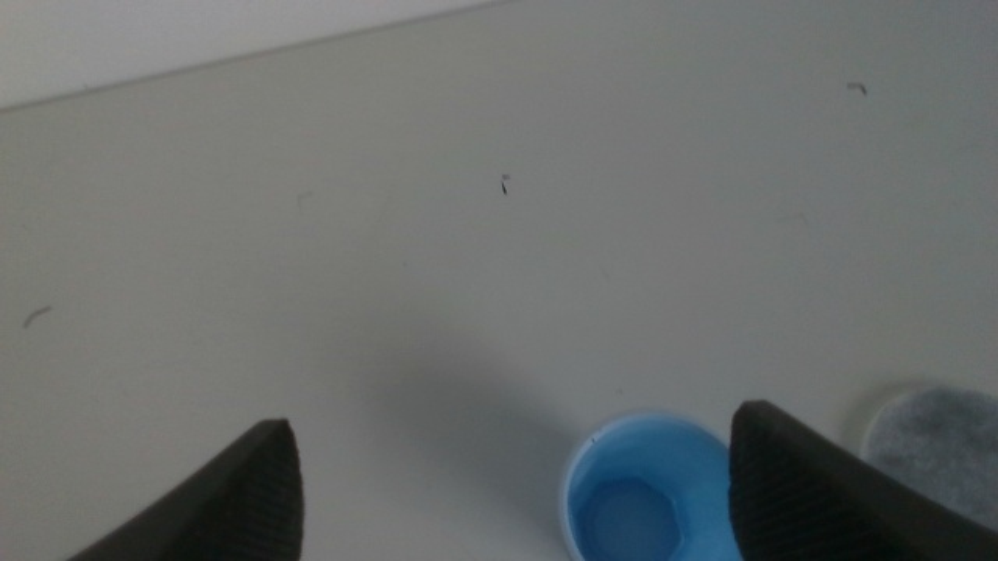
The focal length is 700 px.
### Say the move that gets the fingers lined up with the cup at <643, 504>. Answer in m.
0.058 m to the right; 0.135 m down.

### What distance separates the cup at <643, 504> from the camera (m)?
0.310 m.

